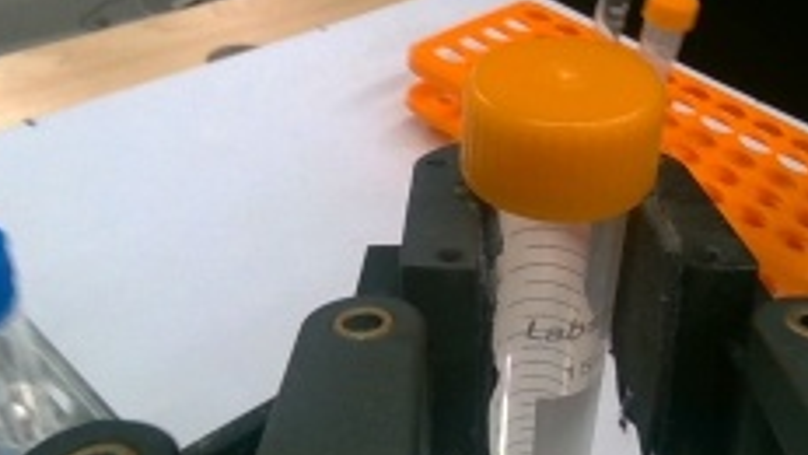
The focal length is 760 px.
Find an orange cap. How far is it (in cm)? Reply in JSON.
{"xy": [561, 152], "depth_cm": 8.5}
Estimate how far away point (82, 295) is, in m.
0.31
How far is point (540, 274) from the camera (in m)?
0.09
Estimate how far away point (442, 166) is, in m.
0.11
